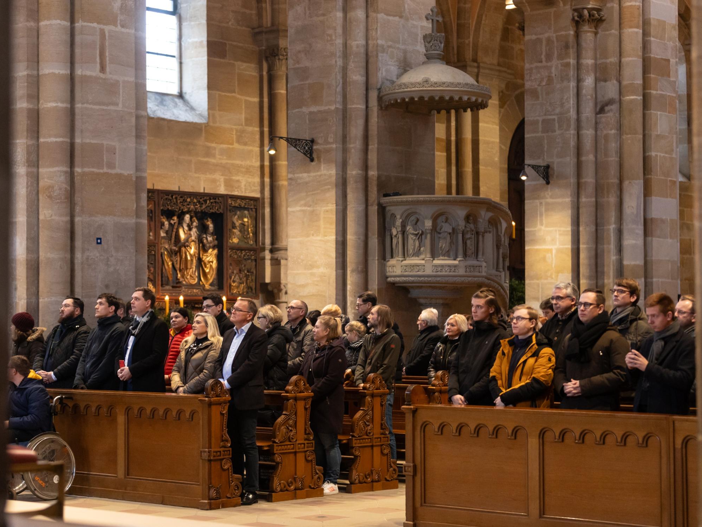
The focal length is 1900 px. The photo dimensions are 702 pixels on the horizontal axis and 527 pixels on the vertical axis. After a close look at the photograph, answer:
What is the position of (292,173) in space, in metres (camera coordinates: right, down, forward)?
(-0.75, -1.16, 24.50)

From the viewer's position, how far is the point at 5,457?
3.04 metres

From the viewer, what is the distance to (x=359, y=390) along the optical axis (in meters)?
16.6

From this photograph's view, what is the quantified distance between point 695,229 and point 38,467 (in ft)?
6.89

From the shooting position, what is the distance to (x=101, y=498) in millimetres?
15167

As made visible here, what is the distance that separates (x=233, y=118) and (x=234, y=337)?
18.4 metres

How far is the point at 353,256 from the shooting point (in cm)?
2368

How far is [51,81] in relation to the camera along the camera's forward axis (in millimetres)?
19150

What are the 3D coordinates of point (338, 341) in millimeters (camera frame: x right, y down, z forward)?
(-104, 629, 15338)

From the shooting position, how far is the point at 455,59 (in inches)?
1444

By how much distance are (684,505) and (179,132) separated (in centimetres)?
2141

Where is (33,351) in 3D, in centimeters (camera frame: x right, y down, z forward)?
(-283, 78, 1690)

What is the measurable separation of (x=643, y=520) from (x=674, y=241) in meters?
19.6

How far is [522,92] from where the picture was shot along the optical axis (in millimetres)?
39051

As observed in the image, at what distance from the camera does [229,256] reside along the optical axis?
31.9 meters

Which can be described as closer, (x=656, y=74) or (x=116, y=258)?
(x=116, y=258)

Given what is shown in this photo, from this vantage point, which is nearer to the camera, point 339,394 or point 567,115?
point 339,394

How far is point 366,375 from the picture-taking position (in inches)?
657

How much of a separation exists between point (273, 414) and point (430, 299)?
25.6ft

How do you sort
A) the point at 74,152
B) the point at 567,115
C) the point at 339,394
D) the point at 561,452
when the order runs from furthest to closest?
1. the point at 567,115
2. the point at 74,152
3. the point at 339,394
4. the point at 561,452

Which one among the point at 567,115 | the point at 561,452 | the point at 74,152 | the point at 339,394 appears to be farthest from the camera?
the point at 567,115

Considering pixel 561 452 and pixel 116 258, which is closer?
pixel 561 452

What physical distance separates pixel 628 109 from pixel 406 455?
1716cm
